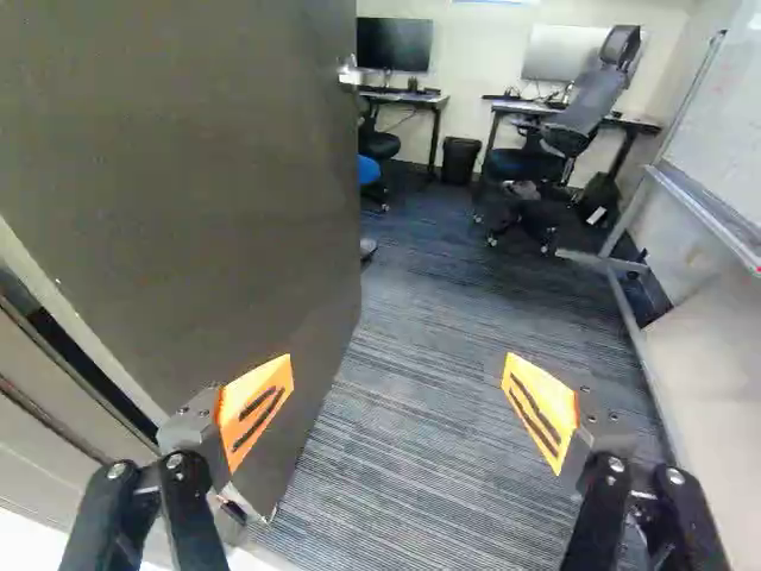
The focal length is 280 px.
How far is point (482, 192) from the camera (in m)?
2.796
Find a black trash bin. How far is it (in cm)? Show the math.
Position in the image: (460, 151)
Endpoints: (443, 160), (474, 162)
Apparent size = sqrt((474 - 443)**2 + (162 - 160)**2) = 31 px
Physical size ~ 31.0 cm
Distance from the camera = focal length * physical size / apparent size = 280 * 31.0 / 31 = 280.0 cm
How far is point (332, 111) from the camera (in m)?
0.715
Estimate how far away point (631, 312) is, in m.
1.452
